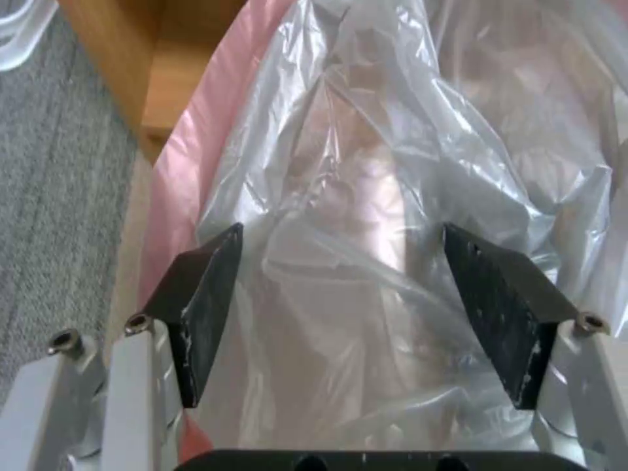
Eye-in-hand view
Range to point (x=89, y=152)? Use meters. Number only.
0.418
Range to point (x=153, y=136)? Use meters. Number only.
0.375
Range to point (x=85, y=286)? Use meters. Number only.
0.376
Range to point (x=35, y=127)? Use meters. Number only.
0.420
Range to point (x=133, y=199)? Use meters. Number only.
0.407
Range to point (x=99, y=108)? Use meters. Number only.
0.435
